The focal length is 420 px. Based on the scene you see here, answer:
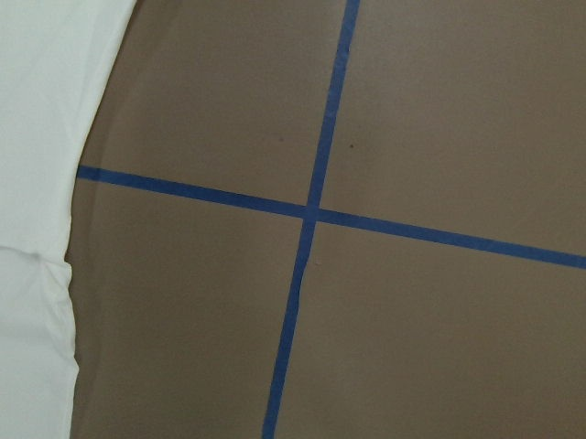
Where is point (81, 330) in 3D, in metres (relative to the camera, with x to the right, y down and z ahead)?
(-0.161, 0.086, 0.321)

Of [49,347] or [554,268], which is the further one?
[554,268]

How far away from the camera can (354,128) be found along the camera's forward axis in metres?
0.326

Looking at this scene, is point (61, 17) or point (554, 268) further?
point (554, 268)

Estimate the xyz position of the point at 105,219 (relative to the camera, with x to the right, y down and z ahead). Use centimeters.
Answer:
(-14.2, 0.1, 32.0)

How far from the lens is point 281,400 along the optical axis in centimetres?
32.9

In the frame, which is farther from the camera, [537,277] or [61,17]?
[537,277]

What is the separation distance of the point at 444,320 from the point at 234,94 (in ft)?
0.784

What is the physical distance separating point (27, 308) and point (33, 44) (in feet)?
0.641

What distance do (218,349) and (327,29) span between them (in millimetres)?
259

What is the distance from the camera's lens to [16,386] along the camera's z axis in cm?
31.7

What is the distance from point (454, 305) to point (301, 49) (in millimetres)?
231

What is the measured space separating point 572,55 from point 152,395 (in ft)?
1.381

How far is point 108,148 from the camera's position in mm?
319

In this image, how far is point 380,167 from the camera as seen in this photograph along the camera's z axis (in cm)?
32.7

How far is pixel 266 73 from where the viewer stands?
32.2 centimetres

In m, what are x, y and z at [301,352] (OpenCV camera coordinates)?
(0.006, 0.104, 0.329)

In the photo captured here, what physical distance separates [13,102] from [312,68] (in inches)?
8.78

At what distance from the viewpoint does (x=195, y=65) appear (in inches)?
12.60

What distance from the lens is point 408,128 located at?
327mm

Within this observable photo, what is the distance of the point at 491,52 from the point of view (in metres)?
0.328
